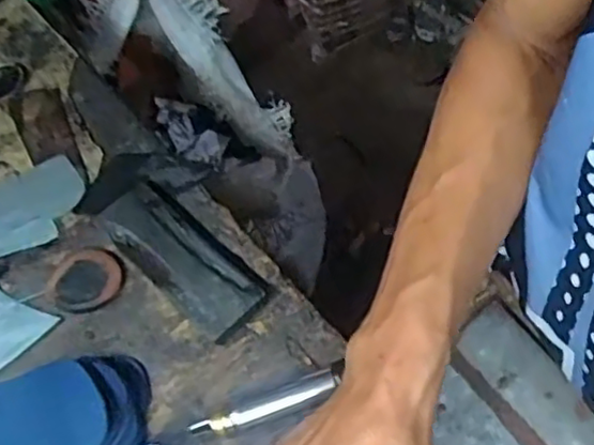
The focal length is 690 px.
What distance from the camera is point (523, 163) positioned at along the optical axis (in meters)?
0.38

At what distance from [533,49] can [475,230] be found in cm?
10.5

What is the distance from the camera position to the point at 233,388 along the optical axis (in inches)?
20.45

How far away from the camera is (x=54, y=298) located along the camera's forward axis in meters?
0.57

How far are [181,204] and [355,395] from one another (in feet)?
0.96

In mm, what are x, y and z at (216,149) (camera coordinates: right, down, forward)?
(-105, -102, 981)

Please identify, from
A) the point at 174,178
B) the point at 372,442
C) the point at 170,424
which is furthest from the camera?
the point at 174,178

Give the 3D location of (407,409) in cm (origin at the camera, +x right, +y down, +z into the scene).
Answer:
(5.6, 9.2, 34.0)

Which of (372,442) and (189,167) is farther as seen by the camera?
(189,167)

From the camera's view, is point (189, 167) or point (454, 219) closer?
point (454, 219)

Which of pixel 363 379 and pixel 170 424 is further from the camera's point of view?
pixel 170 424

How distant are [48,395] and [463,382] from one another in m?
0.29

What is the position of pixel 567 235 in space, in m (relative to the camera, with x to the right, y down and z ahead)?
(0.147, 0.007, 0.357)

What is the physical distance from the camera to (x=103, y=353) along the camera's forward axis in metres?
0.56

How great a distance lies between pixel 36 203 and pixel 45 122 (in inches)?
3.33

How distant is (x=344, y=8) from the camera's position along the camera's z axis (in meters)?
1.59

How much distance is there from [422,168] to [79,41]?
59.7cm

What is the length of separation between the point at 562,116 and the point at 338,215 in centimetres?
142.4

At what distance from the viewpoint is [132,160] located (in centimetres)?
64.4

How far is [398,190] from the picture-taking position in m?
1.75

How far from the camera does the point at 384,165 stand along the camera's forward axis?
174.7 cm

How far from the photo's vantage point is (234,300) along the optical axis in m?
0.54

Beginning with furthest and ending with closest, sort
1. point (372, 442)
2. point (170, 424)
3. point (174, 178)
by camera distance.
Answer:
point (174, 178), point (170, 424), point (372, 442)
